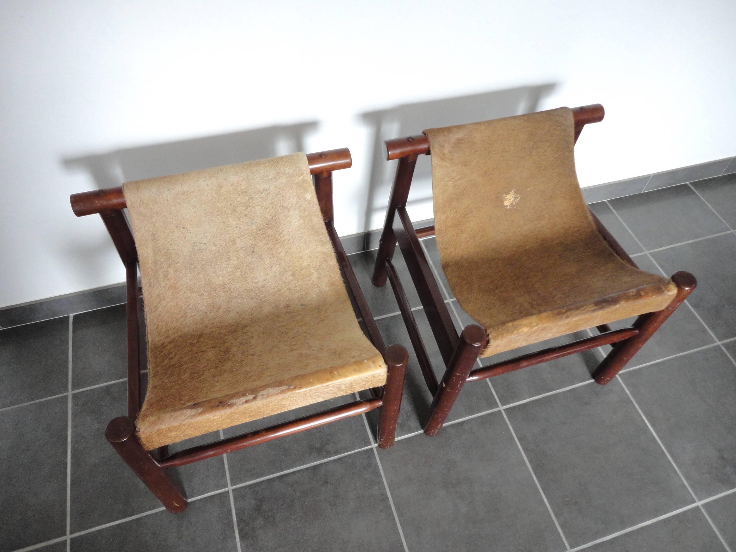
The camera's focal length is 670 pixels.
**Question:** Estimate depth: the cylindrical wooden rail @ (118, 196). (Unit: m) Leave out the unit.
**Answer:** 1.42

**Question:** Any idea how far the cylindrical wooden rail @ (118, 196) is from the spot at (584, 258)? (Unit: m) Leave out the unit.
**Answer:** 1.10

**Question:** Looking at this photo, what's the depth of the spot at (554, 379)? (Unit: m) Leave out the unit.
**Answer:** 1.89

**Question:** Identify the one closer to the camera: the spot at (276, 229) or the spot at (696, 70).
**Answer:** spot at (276, 229)

**Question:** Q: distance between the spot at (276, 229) and the spot at (696, 70)? (Unit: m) Leave out the unit.
**Answer:** 1.36

